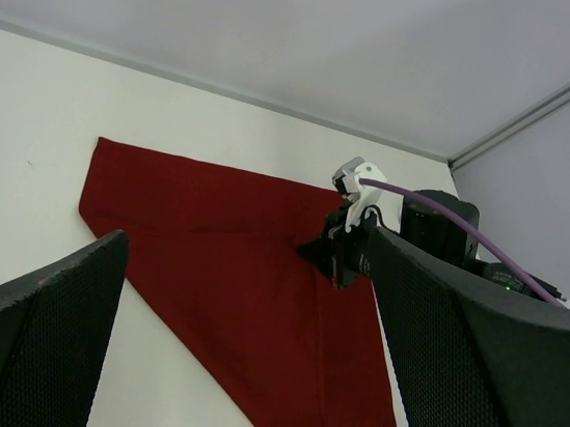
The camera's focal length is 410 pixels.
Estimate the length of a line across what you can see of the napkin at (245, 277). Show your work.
Actual span ~ 34.0 cm
Endpoints: (221, 384), (268, 176)
Apparent span = sqrt((268 - 221)**2 + (384 - 176)**2) = 213 px
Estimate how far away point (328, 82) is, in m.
0.796
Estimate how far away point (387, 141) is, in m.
0.955
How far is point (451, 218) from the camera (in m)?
0.377
